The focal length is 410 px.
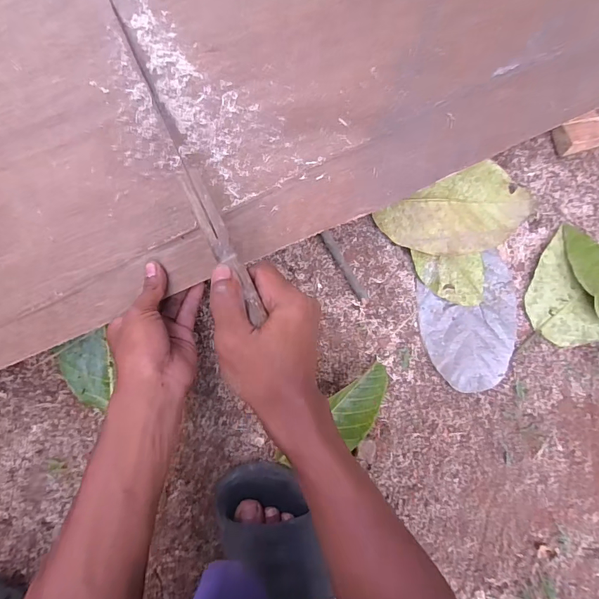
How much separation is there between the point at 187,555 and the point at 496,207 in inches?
21.00

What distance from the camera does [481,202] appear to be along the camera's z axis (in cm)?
47.5

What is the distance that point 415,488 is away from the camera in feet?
1.62

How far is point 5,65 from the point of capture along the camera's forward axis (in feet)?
1.17

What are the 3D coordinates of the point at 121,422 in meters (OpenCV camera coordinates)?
(-0.147, 0.101, 0.338)

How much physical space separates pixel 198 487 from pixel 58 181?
354 millimetres

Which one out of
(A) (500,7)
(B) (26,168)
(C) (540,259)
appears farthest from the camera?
(C) (540,259)

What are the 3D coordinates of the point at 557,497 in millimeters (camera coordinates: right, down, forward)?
(312, 239, 506)

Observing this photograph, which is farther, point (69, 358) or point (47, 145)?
point (69, 358)

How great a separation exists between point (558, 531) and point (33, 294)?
64.6 cm

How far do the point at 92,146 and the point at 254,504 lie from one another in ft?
1.32

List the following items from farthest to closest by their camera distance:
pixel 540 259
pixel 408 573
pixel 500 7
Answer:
1. pixel 540 259
2. pixel 500 7
3. pixel 408 573

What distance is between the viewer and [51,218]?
38.2 cm

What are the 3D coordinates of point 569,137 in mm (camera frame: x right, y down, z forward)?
(306, -184, 465)

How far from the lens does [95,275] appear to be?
0.40 metres

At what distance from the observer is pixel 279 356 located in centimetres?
28.6

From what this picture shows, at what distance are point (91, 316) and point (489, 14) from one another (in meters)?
0.51

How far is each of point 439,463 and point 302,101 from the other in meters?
0.44

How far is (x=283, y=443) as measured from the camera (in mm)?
298

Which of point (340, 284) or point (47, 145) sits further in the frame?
point (340, 284)

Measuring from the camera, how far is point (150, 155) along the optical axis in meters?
0.39

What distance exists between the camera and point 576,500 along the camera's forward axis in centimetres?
50.7

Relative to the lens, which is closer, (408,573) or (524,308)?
(408,573)
